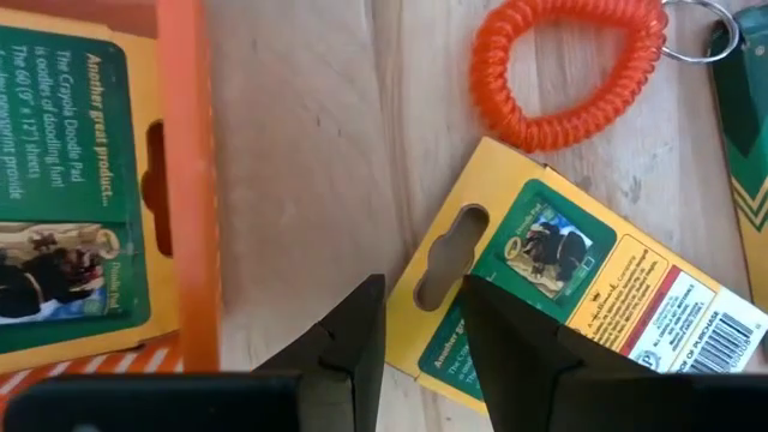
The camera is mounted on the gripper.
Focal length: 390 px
**Question:** Within 26mm, is the end effector aimed at the yellow-and-green cardboard crayon box at pixel (x=561, y=253)?
**Answer:** Nope

**Question:** How far away does the yellow-and-green cardboard crayon box at pixel (x=561, y=253) sit from the point where this was shot?
**Answer:** 109mm

